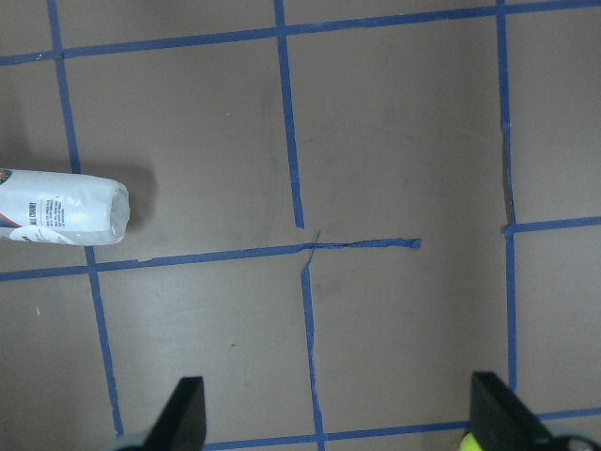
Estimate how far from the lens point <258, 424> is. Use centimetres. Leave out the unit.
53.4
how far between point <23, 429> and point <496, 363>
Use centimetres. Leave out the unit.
58.3
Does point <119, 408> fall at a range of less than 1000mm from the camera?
Yep
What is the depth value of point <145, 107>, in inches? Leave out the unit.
18.9
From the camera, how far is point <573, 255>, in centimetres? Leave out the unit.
50.6
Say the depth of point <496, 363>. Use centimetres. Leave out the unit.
52.5
